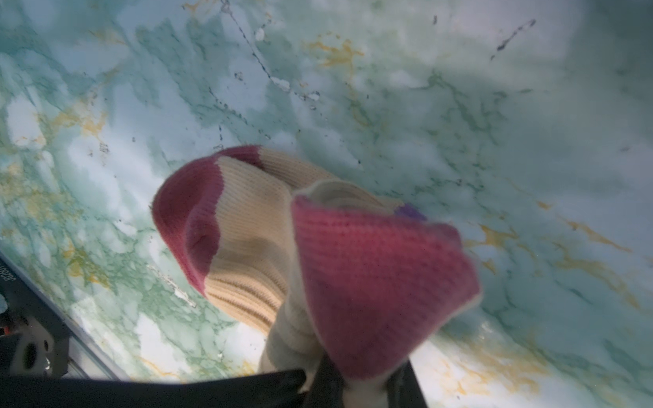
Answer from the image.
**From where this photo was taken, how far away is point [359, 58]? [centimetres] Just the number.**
10.0

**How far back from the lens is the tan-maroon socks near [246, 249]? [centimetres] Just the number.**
12.9

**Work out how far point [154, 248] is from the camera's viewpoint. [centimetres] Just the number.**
18.5

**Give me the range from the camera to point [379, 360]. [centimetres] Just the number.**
6.8

